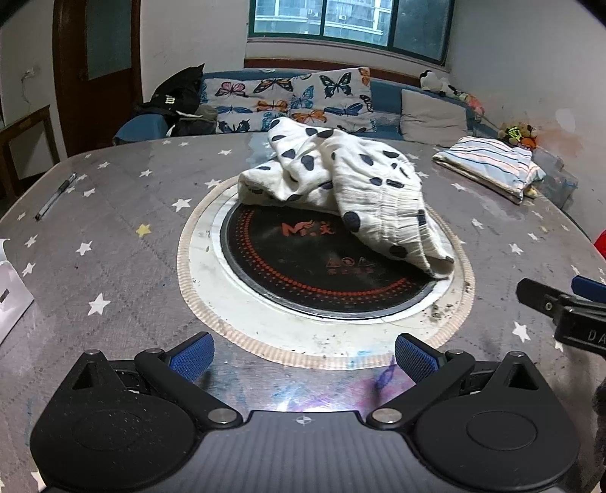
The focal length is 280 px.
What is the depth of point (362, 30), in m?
2.002
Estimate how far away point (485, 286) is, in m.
0.246
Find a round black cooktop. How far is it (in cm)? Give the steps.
Pixel: (303, 265)
Edges: (220, 243), (433, 289)
Size in the image = √((433 − 220)² + (289 − 243)²) = 218 px
Actual size ≈ 20.8 cm
Distance = focal length × actual size ÷ size in the image = 280 × 20.8 ÷ 218 = 26.7 cm
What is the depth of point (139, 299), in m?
0.201
